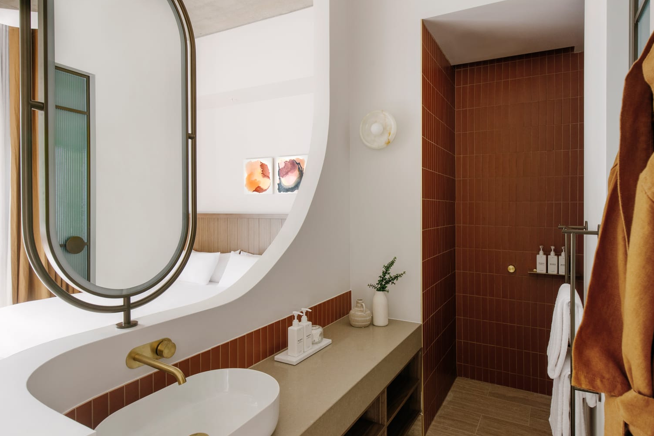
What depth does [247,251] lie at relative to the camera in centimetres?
389

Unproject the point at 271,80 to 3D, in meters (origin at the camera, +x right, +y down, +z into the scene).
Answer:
(-0.48, -1.21, 3.70)

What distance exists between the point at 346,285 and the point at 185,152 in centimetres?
132

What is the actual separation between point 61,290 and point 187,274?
103 inches

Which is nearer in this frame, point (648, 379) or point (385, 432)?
point (648, 379)

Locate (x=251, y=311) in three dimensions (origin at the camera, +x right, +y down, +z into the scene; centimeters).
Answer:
(-32, 40, 182)

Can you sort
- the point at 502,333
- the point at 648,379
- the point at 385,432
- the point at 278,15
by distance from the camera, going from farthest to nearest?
the point at 278,15, the point at 502,333, the point at 385,432, the point at 648,379

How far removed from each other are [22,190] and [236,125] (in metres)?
3.16

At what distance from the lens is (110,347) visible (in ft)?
4.19

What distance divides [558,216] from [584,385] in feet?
8.13

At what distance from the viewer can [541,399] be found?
282 centimetres

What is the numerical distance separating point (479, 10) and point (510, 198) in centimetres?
132

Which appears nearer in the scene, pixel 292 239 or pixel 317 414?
pixel 317 414

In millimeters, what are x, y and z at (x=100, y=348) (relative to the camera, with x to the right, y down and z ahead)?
(-653, 377, 1252)

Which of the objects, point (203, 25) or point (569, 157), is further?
point (203, 25)

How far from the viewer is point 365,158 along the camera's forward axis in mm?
2494

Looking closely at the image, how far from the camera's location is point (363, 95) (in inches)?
98.2

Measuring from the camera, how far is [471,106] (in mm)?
3081

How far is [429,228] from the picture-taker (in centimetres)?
250

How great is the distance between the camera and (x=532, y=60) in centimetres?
287

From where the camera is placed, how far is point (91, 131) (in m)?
1.29

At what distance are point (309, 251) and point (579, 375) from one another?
1.60 meters

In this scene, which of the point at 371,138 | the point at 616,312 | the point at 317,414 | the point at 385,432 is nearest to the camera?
the point at 616,312
